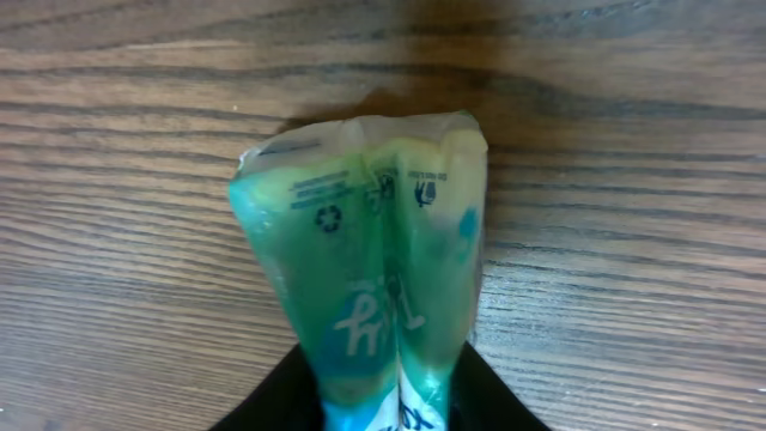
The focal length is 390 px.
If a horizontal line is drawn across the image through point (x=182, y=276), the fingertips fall below it.
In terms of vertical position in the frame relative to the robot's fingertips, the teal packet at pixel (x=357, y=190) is further up.
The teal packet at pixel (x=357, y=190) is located 0.045 m from the end effector's fingertips.
